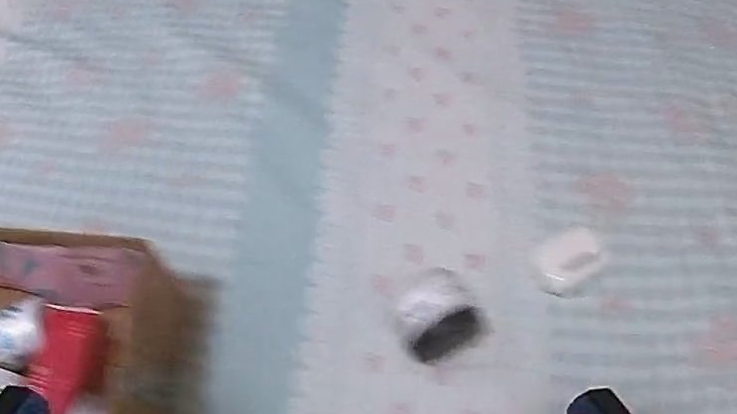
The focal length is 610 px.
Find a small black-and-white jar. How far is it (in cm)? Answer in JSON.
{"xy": [436, 313], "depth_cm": 35.0}
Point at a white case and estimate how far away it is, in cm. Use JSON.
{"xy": [568, 259], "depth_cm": 38.4}
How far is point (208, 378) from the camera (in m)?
0.39
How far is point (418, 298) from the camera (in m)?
0.36
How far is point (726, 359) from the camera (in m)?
0.33
